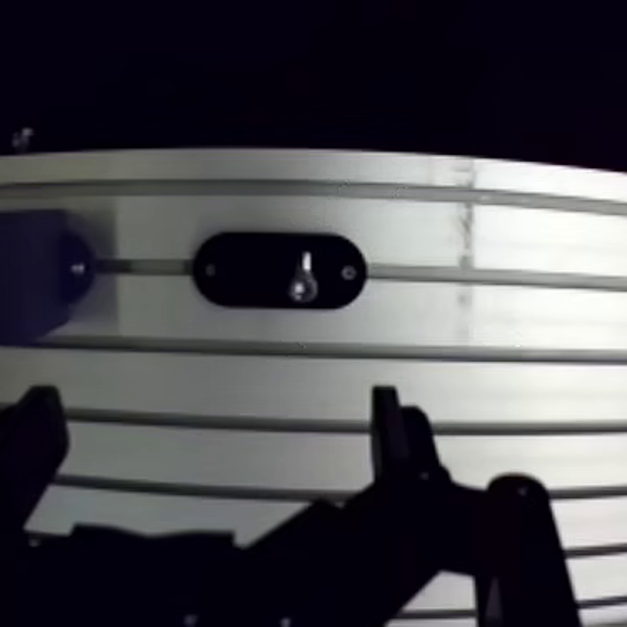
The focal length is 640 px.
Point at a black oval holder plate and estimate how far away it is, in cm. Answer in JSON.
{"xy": [247, 262], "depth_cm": 38.0}
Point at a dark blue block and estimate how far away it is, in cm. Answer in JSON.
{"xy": [5, 262], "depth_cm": 31.7}
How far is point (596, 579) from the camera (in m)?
0.436
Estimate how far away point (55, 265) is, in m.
0.364
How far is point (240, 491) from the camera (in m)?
0.423
